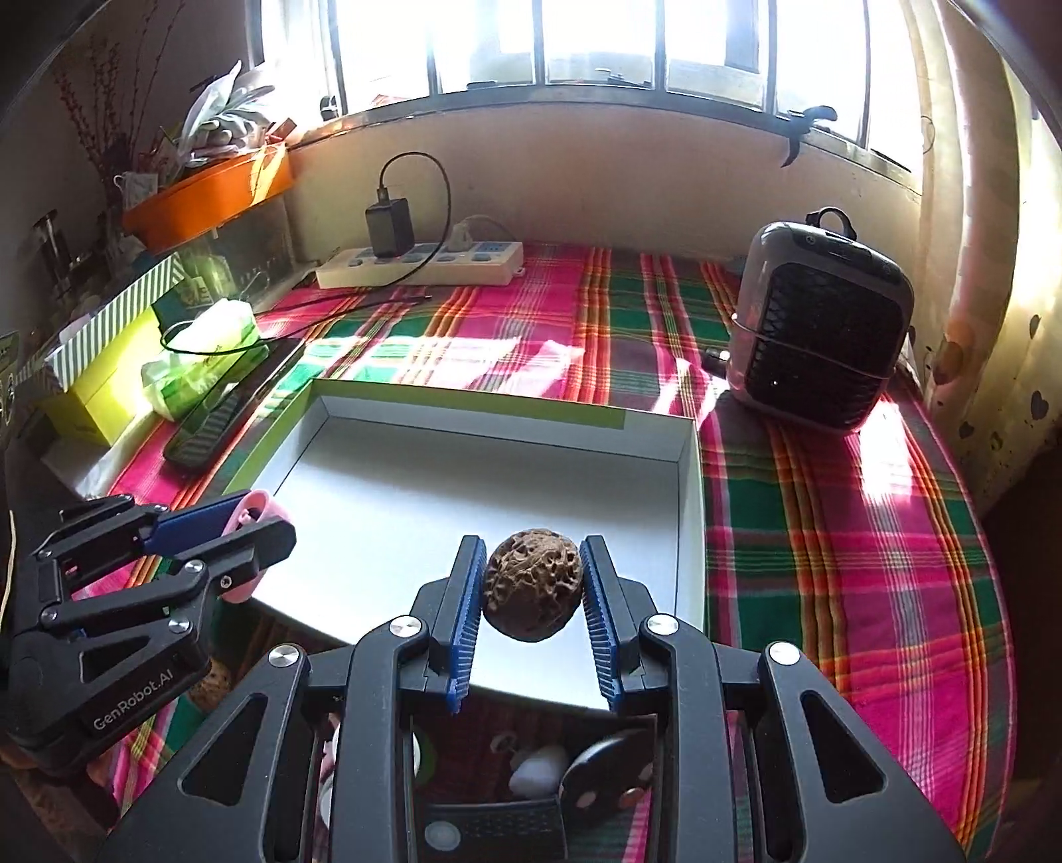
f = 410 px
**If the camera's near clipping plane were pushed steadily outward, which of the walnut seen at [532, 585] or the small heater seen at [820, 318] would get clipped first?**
the walnut

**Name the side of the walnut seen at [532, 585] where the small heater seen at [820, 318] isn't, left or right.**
left

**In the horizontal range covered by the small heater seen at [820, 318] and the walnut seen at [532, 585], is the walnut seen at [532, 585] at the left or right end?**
left

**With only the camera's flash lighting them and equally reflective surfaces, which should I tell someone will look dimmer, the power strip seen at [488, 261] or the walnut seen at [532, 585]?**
the power strip

